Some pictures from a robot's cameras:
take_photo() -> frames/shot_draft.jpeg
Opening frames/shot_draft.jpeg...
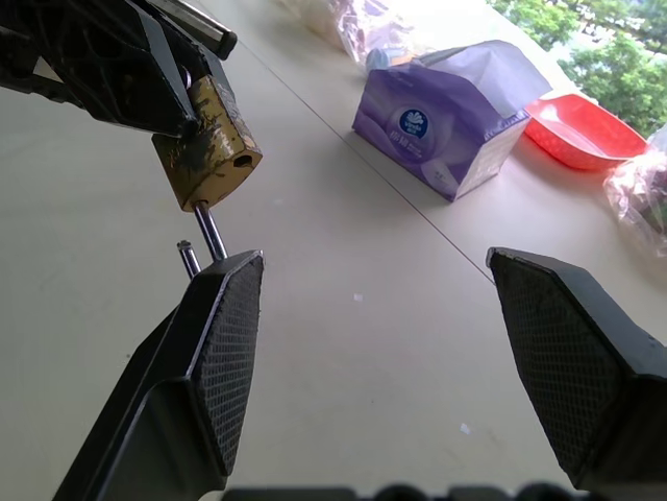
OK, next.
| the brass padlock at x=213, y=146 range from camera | 11.8 centimeters. |
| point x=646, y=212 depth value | 34.4 centimeters. |
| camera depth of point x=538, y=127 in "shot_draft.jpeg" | 40.2 centimeters. |
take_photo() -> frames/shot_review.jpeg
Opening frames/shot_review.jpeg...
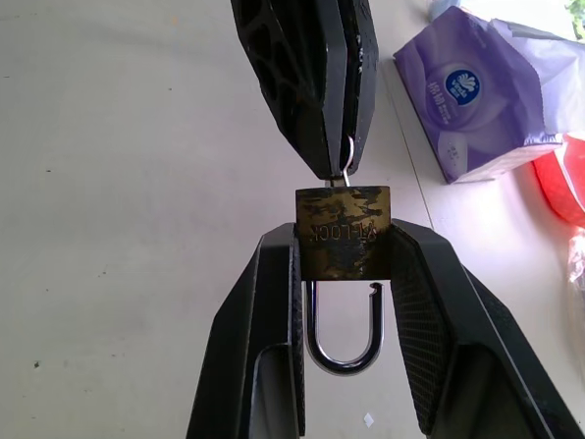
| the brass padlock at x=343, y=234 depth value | 9.3 centimeters. |
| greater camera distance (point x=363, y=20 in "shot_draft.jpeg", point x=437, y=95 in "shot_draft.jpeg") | Point x=363, y=20 in "shot_draft.jpeg". |
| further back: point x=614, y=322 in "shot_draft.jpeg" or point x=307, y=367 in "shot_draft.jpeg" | Point x=307, y=367 in "shot_draft.jpeg". |
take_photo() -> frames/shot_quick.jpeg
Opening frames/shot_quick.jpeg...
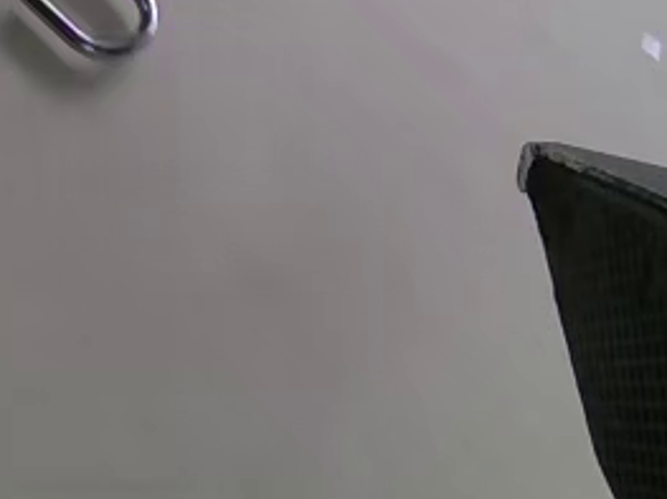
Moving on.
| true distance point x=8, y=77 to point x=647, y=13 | 14.5 centimeters. |
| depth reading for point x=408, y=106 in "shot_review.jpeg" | 30.4 centimeters. |
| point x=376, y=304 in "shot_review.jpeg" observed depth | 10.2 centimeters. |
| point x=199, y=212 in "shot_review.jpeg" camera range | 17.2 centimeters. |
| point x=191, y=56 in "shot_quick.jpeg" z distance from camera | 18.4 centimeters. |
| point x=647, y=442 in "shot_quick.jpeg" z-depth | 8.5 centimeters. |
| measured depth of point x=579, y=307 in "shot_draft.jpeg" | 6.8 centimeters. |
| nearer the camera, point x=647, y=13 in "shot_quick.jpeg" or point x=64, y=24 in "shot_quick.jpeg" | Point x=64, y=24 in "shot_quick.jpeg". |
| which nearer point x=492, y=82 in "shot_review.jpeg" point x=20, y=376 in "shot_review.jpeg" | Point x=20, y=376 in "shot_review.jpeg". |
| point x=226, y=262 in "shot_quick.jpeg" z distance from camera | 16.8 centimeters. |
